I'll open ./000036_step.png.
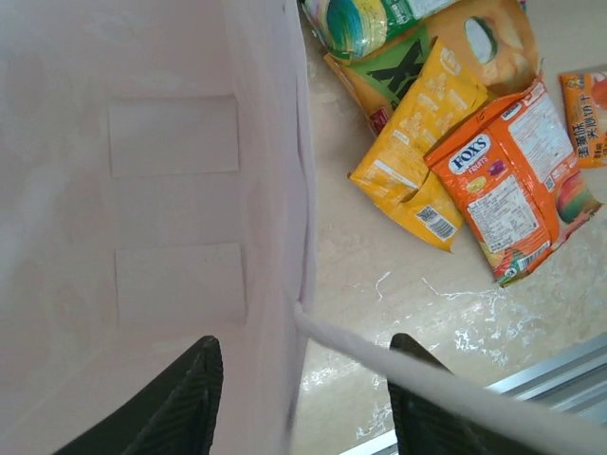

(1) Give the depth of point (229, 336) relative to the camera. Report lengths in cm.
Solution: 33.4 centimeters.
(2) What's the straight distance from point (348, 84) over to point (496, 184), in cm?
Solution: 15.6 centimeters.
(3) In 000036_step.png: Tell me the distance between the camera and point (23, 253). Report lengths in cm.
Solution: 31.3 centimeters.
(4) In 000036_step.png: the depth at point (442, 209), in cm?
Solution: 33.0 centimeters.
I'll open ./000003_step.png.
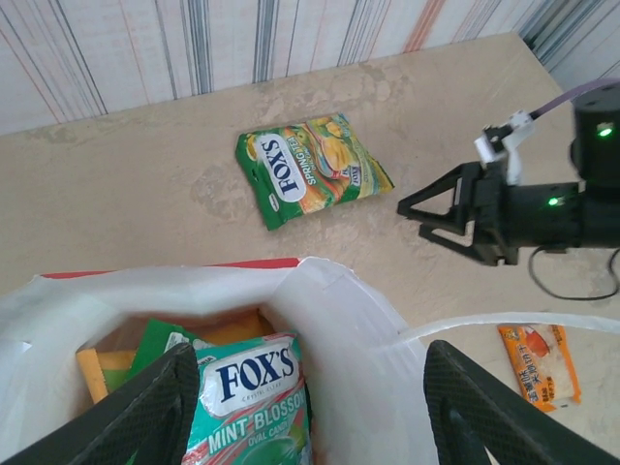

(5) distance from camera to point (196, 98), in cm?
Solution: 51.0 centimeters.
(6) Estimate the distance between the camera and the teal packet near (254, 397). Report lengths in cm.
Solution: 24.4 centimeters.
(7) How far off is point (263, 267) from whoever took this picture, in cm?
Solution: 18.5 centimeters.
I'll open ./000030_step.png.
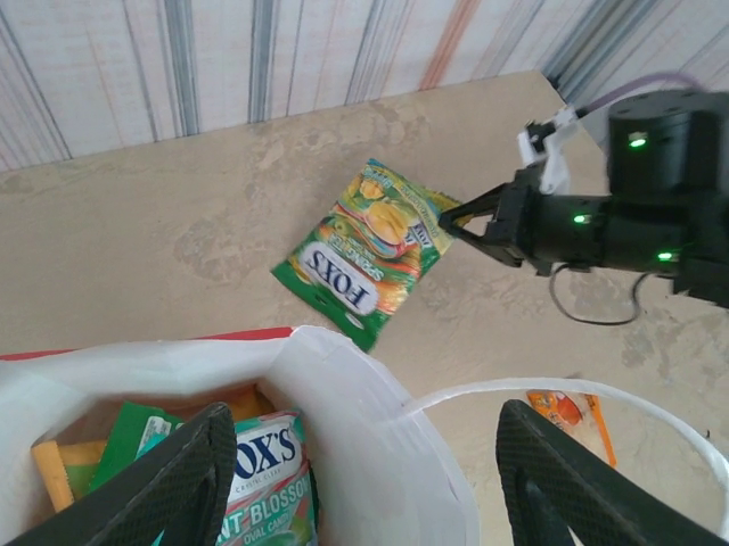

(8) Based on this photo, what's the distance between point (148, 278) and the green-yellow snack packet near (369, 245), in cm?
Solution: 22.2 centimeters.
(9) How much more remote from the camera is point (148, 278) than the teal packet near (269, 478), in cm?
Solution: 17.4 centimeters.
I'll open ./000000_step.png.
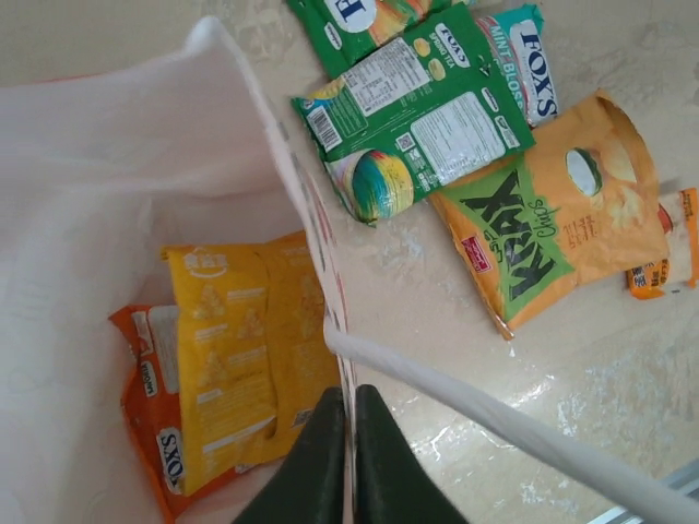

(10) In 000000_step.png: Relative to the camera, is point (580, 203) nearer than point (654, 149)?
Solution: Yes.
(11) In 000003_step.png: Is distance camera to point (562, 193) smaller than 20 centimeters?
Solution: No.
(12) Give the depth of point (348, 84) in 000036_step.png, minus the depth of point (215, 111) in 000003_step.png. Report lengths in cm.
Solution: -17.7 centimeters.
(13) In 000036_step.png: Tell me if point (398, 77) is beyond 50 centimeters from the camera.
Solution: No.
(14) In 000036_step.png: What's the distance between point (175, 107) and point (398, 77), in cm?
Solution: 19.7 centimeters.
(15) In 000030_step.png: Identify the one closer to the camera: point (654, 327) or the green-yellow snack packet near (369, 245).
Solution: The green-yellow snack packet near (369, 245).
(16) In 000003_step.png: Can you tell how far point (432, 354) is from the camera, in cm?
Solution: 8.7 centimeters.
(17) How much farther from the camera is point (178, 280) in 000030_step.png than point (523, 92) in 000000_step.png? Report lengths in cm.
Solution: 8.3 centimeters.
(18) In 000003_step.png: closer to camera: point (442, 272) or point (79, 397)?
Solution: Point (79, 397).
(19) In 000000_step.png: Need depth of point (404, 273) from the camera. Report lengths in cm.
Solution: 37.8 centimeters.
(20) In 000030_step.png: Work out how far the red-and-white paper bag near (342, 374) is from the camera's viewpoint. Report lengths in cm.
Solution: 22.2 centimeters.
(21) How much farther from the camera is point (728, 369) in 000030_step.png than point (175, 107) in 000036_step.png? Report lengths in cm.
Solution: 25.4 centimeters.
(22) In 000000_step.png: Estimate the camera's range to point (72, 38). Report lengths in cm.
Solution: 34.6 centimeters.
